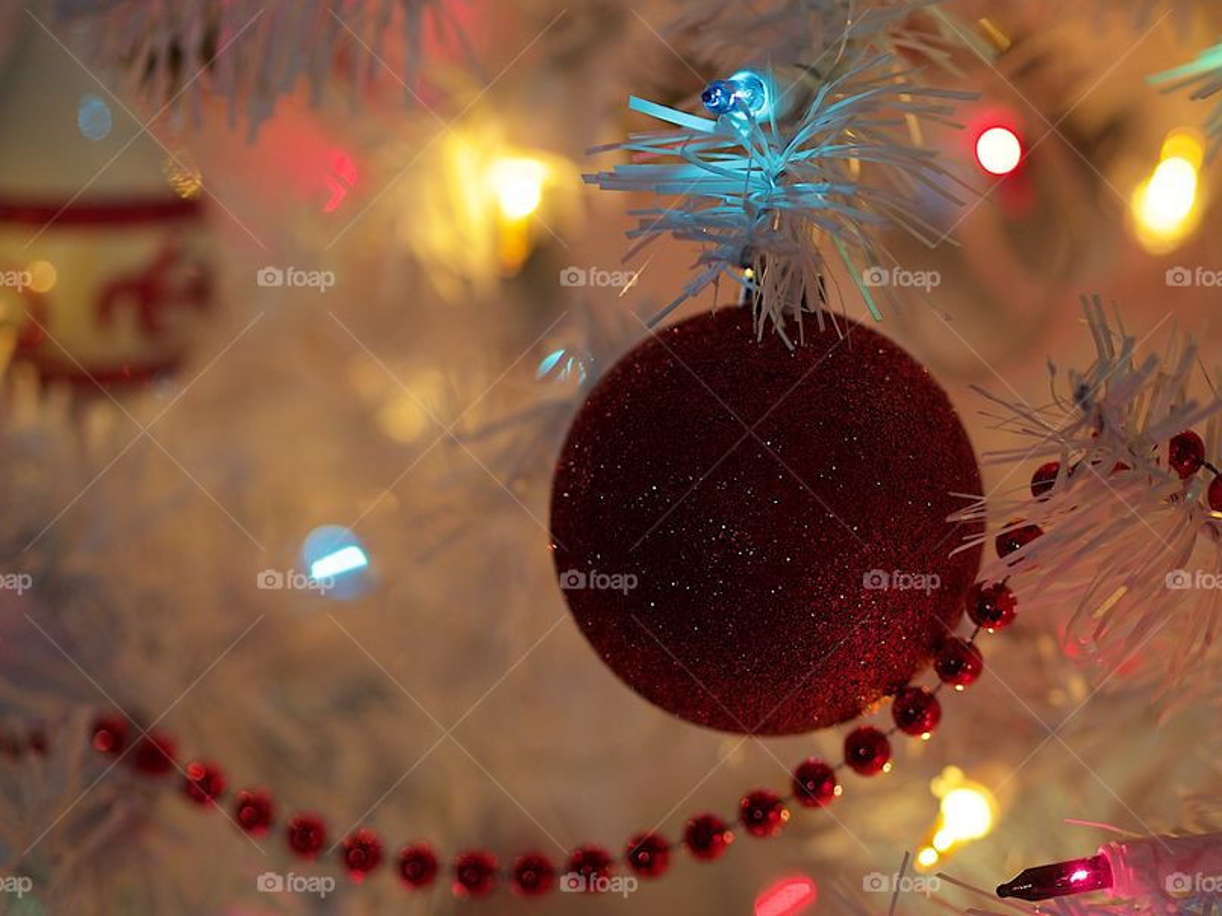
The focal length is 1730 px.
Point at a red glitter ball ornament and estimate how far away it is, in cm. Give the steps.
Position in the image: (765, 523)
Opposite edges: (553, 538), (980, 492)
Apparent span = sqrt((980 - 553)^2 + (538 - 492)^2) = 429 px
Actual span ≈ 7.0 cm
Distance from the camera = focal length * actual span / apparent span = 1730 * 7.0 / 429 = 28.2 cm
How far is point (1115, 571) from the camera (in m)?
0.28
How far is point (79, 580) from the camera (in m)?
0.37
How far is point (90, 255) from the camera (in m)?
0.40
